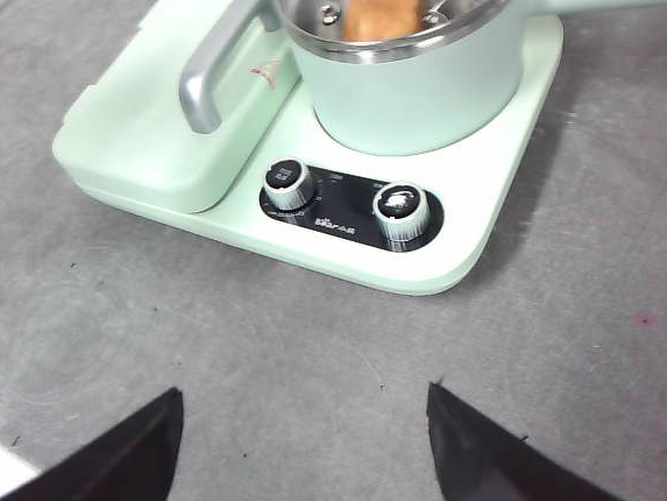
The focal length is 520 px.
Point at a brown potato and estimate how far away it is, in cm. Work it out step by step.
Pixel: (373, 20)
Edge pixels: (345, 20), (421, 20)
Span in pixels = 421 - 345 = 76 px
Real span ≈ 4.8 cm
Distance from the camera = focal length * real span / span in pixels = 520 * 4.8 / 76 = 32.8 cm
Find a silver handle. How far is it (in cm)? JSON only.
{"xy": [203, 66], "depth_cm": 36.4}
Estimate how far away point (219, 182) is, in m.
0.382
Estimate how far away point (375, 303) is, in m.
0.379
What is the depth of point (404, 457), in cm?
32.1
